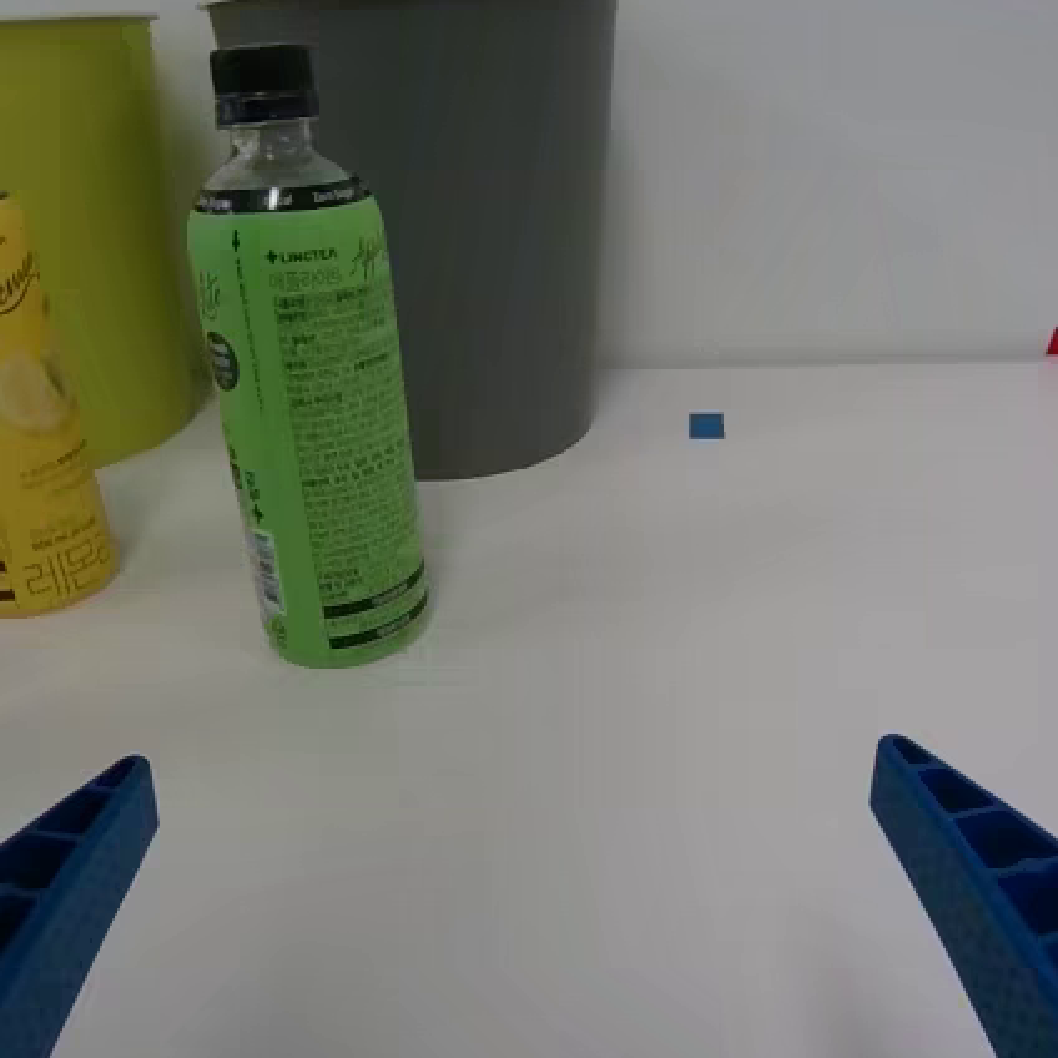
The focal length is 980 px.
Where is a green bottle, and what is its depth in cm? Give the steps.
Position in the image: (310, 368)
Endpoints: (253, 45), (356, 663)
Span in pixels = sqrt((356 - 253)^2 + (663 - 45)^2) = 627 px
Real span: about 20.6 cm
Distance = focal length * real span / span in pixels = 980 * 20.6 / 627 = 32.2 cm
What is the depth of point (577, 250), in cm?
48.5
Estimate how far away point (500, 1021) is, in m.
0.223
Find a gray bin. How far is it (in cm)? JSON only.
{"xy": [462, 203], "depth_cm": 43.7}
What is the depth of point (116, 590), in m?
0.420
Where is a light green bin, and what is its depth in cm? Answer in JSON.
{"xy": [76, 190], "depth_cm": 48.6}
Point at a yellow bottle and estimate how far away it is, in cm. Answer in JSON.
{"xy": [1, 402], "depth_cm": 36.7}
